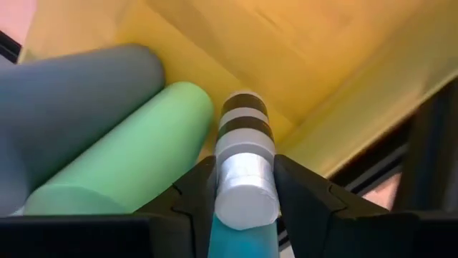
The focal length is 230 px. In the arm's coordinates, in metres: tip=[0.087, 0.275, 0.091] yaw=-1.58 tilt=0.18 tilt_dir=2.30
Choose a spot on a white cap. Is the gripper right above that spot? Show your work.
White cap: at (246, 204)
Spot straight below the gripper: (250, 166)
Gap right in the image: about -0.001 m
Gap up in the image: about -0.001 m
Image right, in the arm's axes = (cos(yaw), sin(yaw)) = (cos(-1.58), sin(-1.58)) = (-0.009, -1.000)
Image up, in the arm's axes = (-sin(yaw), cos(yaw)) = (1.000, -0.009)
Move = gap right * image right + gap up * image up = -0.001 * (-0.009, -1.000) + (-0.001) * (1.000, -0.009) = (-0.001, 0.001) m
Goal = tip + move = (0.087, 0.275) + (-0.001, 0.001) = (0.086, 0.276) m
Distance to move = sqrt((-0.001)^2 + 0.001^2) = 0.001 m
Lined up (within 0.02 m)? 0.001 < 0.02, so yes
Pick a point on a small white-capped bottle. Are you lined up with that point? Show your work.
Small white-capped bottle: at (245, 178)
Spot straight below the gripper: (250, 166)
Gap right in the image: about -0.002 m
Gap up in the image: about 0.009 m (as if seen from straight overhead; perspective puts the point's pixel below the landing spot)
Image right, in the arm's axes = (cos(yaw), sin(yaw)) = (cos(-1.58), sin(-1.58)) = (-0.009, -1.000)
Image up, in the arm's axes = (-sin(yaw), cos(yaw)) = (1.000, -0.009)
Move = gap right * image right + gap up * image up = -0.002 * (-0.009, -1.000) + 0.009 * (1.000, -0.009) = (0.009, 0.002) m
Goal = tip + move = (0.087, 0.275) + (0.009, 0.002) = (0.096, 0.277) m
Distance to move = sqrt(0.009^2 + 0.002^2) = 0.009 m
Lined up (within 0.02 m)? 0.009 < 0.02, so yes
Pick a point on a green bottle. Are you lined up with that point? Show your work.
Green bottle: at (136, 150)
Spot straight below the gripper: (250, 166)
Gap right in the image: about -0.050 m
Gap up in the image: about 0.012 m
Image right, in the arm's axes = (cos(yaw), sin(yaw)) = (cos(-1.58), sin(-1.58)) = (-0.009, -1.000)
Image up, in the arm's axes = (-sin(yaw), cos(yaw)) = (1.000, -0.009)
Move = gap right * image right + gap up * image up = -0.050 * (-0.009, -1.000) + 0.012 * (1.000, -0.009) = (0.012, 0.050) m
Goal = tip + move = (0.087, 0.275) + (0.012, 0.050) = (0.099, 0.325) m
Distance to move = sqrt(0.012^2 + 0.050^2) = 0.051 m
Lined up (within 0.02 m)? 0.051 >= 0.02, so no
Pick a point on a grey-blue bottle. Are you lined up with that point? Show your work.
Grey-blue bottle: at (71, 107)
Spot straight below the gripper: (250, 166)
Gap right in the image: about -0.075 m
Gap up in the image: about 0.029 m
Image right, in the arm's axes = (cos(yaw), sin(yaw)) = (cos(-1.58), sin(-1.58)) = (-0.009, -1.000)
Image up, in the arm's axes = (-sin(yaw), cos(yaw)) = (1.000, -0.009)
Move = gap right * image right + gap up * image up = -0.075 * (-0.009, -1.000) + 0.029 * (1.000, -0.009) = (0.030, 0.075) m
Goal = tip + move = (0.087, 0.275) + (0.030, 0.075) = (0.117, 0.350) m
Distance to move = sqrt(0.030^2 + 0.075^2) = 0.081 m
Lined up (within 0.02 m)? 0.081 >= 0.02, so no
